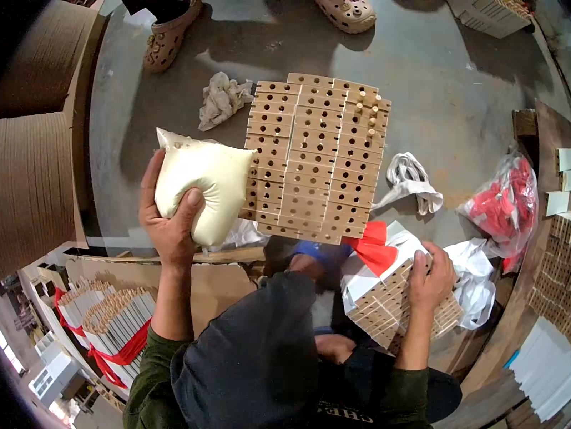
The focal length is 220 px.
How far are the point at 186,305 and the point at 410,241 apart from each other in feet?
1.318

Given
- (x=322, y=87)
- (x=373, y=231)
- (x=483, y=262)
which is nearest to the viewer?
(x=322, y=87)

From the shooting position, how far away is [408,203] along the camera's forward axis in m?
0.451

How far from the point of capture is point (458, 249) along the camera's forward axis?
1.447ft

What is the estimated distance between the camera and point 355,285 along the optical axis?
1.246 feet

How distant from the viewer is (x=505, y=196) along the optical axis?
0.312 metres

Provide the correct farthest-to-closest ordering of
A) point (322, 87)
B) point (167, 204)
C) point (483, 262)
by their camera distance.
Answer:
point (483, 262) > point (322, 87) > point (167, 204)

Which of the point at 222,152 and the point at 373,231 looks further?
the point at 373,231

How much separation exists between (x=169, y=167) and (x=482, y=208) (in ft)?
1.978

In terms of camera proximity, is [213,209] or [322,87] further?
[322,87]

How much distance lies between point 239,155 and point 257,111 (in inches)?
3.25

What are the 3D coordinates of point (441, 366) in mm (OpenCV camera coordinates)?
(652, 660, 588)

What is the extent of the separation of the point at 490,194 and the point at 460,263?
189 millimetres

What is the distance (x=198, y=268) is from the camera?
1.479ft

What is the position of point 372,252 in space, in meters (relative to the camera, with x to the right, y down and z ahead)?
(0.141, 0.062, 0.335)

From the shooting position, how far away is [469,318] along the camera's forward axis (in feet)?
1.558

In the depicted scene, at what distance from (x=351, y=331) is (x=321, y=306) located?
12.8cm

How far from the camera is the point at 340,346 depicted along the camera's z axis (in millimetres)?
497

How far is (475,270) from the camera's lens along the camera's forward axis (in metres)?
0.392

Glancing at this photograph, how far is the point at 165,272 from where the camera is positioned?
242 mm

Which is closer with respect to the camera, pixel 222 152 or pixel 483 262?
pixel 222 152

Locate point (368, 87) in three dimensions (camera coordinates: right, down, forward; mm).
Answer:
(106, -170, 240)

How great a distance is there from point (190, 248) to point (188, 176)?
90 mm
